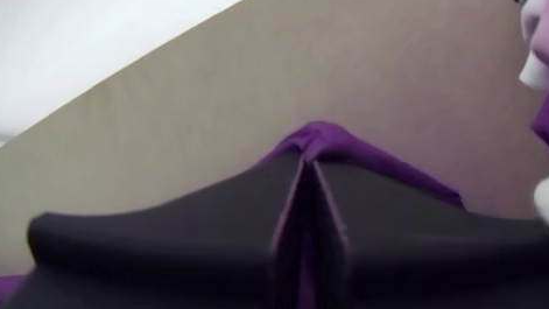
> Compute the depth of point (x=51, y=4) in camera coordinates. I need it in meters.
0.284 m
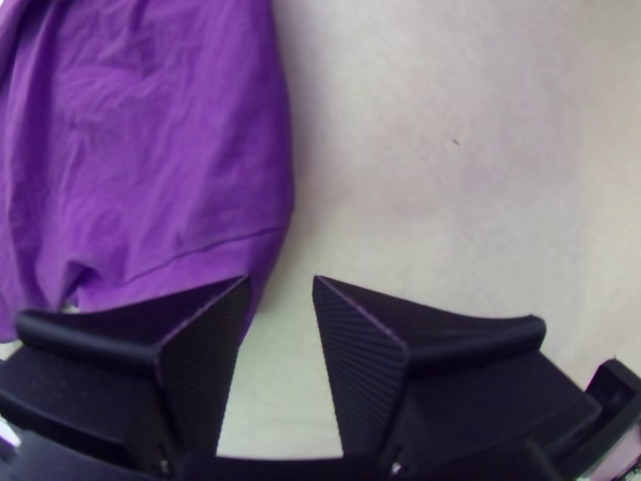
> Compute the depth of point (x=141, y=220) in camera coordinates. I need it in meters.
0.140 m
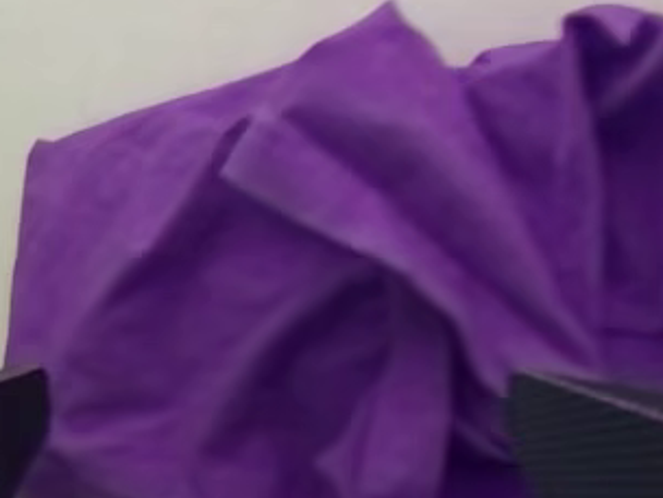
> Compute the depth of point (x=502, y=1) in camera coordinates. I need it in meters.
0.277 m
